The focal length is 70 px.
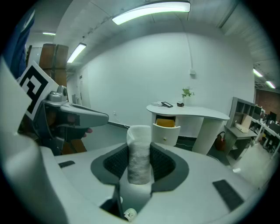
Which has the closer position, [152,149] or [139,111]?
[152,149]

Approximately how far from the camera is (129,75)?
1306mm

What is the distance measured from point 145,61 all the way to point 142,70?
0.20m

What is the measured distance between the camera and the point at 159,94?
1.20 metres

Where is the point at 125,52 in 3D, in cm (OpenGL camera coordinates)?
(-32.0, 132.0, -118.1)

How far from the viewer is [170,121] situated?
81.0 centimetres

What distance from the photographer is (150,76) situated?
1.16 meters

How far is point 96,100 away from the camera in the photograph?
2.00 metres

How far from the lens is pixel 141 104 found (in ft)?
4.58

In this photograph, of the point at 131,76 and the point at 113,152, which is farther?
the point at 131,76

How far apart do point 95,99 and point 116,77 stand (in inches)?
46.10

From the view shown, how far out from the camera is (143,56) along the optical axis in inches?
42.71

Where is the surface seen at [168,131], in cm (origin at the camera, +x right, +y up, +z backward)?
(24.0, -16.9, -51.6)

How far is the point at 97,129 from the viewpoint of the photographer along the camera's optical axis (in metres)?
1.69

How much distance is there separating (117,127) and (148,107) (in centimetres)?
132.7

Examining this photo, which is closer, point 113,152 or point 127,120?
point 113,152

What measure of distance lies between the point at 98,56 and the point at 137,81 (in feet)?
5.36

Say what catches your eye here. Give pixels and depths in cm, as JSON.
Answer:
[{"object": "small white roll", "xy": [140, 155], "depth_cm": 8.4}]
